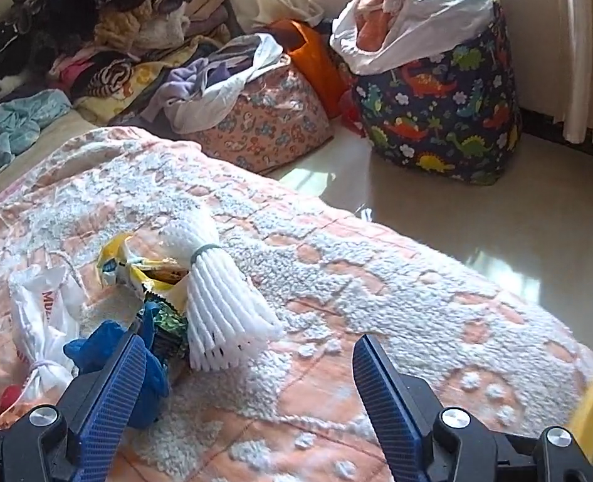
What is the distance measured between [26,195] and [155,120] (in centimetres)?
89.8

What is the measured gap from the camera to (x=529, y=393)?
18.0 cm

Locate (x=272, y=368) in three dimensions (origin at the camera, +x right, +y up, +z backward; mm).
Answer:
(-13, -78, -229)

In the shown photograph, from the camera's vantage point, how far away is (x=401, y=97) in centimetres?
97.2

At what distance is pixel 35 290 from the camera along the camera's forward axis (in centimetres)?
25.6

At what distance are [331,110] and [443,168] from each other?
611 mm

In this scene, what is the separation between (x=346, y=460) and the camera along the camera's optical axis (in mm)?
174

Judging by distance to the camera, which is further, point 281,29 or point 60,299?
point 281,29

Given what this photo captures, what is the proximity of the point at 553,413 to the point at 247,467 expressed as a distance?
0.591ft

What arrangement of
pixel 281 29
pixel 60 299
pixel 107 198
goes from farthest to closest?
pixel 281 29, pixel 107 198, pixel 60 299

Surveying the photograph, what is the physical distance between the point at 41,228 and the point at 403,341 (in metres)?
0.488

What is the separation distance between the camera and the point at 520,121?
106.0cm

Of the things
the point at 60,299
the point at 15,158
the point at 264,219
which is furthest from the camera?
the point at 15,158

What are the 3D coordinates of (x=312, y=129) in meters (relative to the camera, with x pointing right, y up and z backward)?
(0.065, 0.415, -1.397)

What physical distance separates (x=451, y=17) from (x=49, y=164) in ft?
3.099

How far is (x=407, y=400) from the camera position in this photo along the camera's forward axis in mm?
85

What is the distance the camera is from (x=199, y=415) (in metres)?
0.209

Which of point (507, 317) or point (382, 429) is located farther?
point (507, 317)

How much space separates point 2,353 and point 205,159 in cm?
32.9

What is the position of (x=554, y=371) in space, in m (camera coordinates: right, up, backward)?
(0.164, -0.079, -0.191)

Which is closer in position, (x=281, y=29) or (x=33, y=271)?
(x=33, y=271)

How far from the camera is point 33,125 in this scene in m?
1.005

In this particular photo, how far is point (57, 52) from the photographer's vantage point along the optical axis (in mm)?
1225
